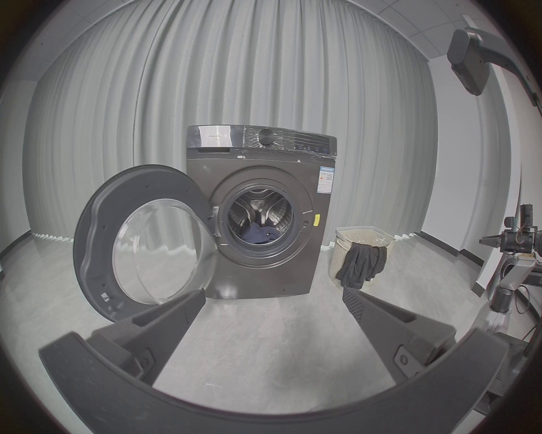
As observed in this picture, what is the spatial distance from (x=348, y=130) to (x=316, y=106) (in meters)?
0.353

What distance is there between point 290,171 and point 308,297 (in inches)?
28.10

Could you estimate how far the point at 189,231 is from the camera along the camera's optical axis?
42.5 centimetres

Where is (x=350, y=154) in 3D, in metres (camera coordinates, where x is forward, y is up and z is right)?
(1.145, 0.555, 0.704)

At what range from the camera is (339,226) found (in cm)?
134.9

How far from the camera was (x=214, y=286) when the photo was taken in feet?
2.265

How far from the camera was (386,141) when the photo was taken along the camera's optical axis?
1128 mm

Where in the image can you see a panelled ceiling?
(406, 21)

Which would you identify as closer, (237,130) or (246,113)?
(237,130)

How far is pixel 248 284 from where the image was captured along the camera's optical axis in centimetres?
70.9

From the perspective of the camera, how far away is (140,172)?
255 mm

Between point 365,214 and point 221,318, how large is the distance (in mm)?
1497

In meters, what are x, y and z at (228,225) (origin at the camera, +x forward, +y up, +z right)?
(0.622, -0.037, -0.182)

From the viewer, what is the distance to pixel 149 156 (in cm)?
85.6

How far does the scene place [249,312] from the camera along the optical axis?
0.678 meters

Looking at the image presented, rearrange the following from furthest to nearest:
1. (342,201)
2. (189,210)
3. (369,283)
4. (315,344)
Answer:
(342,201)
(369,283)
(315,344)
(189,210)

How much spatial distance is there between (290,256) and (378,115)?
4.926ft

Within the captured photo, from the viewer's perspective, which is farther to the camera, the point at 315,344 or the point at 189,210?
the point at 315,344
